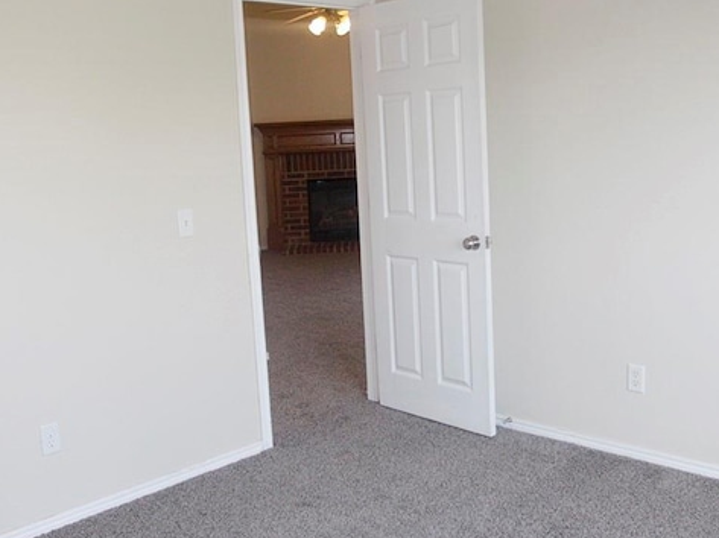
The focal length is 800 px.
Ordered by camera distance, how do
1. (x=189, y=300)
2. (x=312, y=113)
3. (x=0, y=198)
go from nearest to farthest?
(x=0, y=198) < (x=189, y=300) < (x=312, y=113)

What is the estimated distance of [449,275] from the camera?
12.3ft

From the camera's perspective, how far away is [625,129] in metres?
3.24

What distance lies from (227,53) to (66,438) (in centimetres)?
172

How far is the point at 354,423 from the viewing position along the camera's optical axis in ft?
13.2

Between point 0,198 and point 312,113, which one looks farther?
point 312,113

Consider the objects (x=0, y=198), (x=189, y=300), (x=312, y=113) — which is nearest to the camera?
(x=0, y=198)

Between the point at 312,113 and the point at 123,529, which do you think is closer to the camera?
the point at 123,529

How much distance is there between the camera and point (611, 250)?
337 cm

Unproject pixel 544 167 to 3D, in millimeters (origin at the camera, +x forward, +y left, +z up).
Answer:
(3537, -828, 451)

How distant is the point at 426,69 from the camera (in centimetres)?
366

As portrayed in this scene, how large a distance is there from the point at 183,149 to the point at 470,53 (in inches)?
51.6

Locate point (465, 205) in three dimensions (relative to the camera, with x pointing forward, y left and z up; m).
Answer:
(3.63, -0.49, 0.29)

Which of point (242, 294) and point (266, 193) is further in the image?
point (266, 193)

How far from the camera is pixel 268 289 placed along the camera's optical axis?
759 cm

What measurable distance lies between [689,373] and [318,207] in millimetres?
7049

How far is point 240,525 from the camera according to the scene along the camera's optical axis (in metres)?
3.03

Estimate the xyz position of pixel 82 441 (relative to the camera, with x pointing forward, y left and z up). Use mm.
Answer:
(3152, 1085, -677)

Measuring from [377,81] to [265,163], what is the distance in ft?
20.1

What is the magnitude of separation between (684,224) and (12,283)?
8.38 ft

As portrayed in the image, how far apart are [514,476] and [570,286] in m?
0.87

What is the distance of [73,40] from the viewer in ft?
9.80

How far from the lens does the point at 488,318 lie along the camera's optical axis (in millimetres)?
3658
